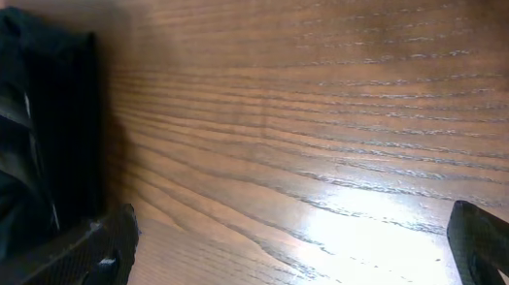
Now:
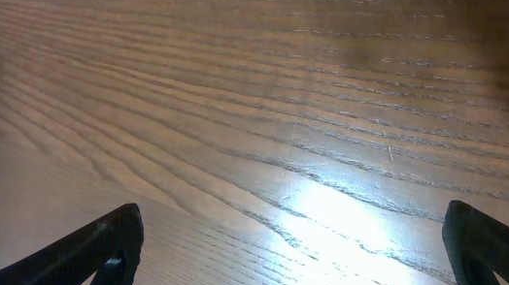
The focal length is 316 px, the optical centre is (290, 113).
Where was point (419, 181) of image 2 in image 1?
[361, 186]
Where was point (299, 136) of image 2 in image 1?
[264, 154]
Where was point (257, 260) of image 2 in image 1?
[242, 269]
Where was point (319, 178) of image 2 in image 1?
[283, 190]
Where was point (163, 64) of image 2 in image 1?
[156, 102]
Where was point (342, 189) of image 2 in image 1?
[302, 198]
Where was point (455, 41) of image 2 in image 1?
[373, 63]
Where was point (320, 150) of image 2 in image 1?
[281, 166]
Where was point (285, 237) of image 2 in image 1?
[261, 245]
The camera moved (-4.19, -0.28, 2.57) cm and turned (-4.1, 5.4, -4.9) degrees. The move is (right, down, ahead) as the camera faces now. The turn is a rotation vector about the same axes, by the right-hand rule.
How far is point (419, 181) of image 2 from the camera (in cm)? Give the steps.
Match in image 1: (361, 186)
Lens distortion: small
Without the rotation = (361, 186) rotated by (4.1, -5.4, 4.9) degrees = (324, 166)
Disparity in x = 324 − 419 = -95 px
Pixels from centre = 324 − 290 = 34 px
Depth = (focal length × move right − pixels from centre × move ahead) / disparity = (316 × (-4.19) − 34 × 2.57) / (-95) = (-1324.04 − 87.38) / (-95) = -1411.42 / (-95) = 14.9 cm
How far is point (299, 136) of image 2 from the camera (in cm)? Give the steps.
Match in image 1: (264, 154)
Lens distortion: small
Without the rotation = (264, 154) rotated by (4.1, -5.4, 4.9) degrees = (232, 128)
Disparity in x = 232 − 299 = -67 px
Pixels from centre = 232 − 290 = -58 px
Depth = (focal length × move right − pixels from centre × move ahead) / disparity = (316 × (-4.19) − (-58) × 2.57) / (-67) = (-1324.04 − (-149.06)) / (-67) = -1174.98 / (-67) = 17.5 cm
